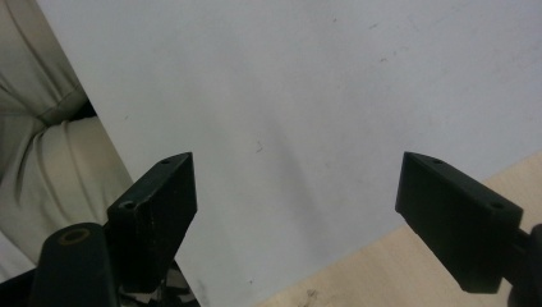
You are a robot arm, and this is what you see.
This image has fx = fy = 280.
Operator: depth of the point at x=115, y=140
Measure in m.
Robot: ~0.217 metres
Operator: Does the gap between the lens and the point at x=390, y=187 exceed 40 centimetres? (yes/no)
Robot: No
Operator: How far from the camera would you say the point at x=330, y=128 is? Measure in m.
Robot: ~0.211 metres
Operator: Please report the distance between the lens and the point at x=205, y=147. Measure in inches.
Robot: ~8.4 inches
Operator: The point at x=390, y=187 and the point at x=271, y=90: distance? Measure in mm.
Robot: ~116 millimetres
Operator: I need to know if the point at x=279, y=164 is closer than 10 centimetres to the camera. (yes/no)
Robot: No
